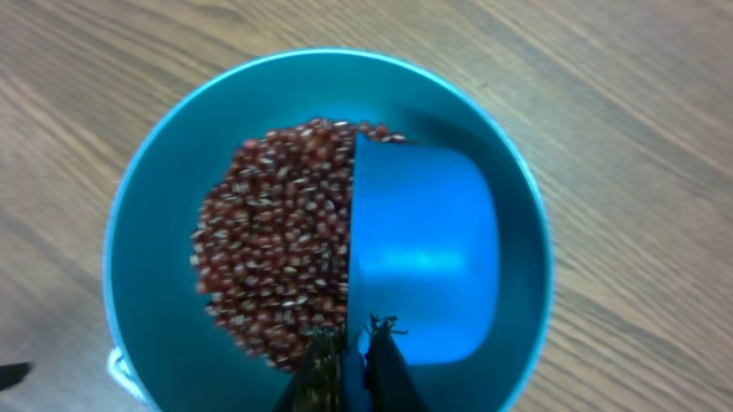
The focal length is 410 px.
Tell me the distance from the camera to the spot at pixel column 706, row 390.
9.7 inches
How far does the spot at pixel column 386, row 376 lie from the point of view of this shot?
2.7 inches
Tell me the distance from the viewpoint to the spot at pixel column 494, row 179.
6.3 inches
